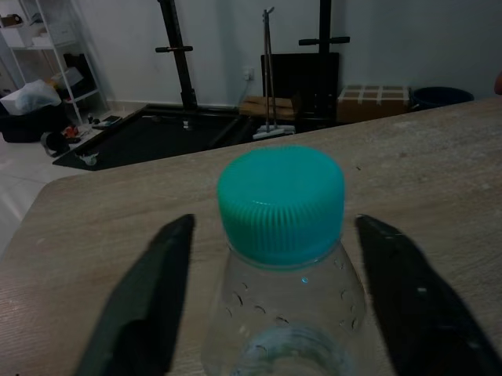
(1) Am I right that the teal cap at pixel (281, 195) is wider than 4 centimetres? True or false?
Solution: false
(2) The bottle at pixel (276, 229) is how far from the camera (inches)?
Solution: About 2.7 inches from the camera.
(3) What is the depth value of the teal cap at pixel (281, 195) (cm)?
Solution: 7.1 centimetres.
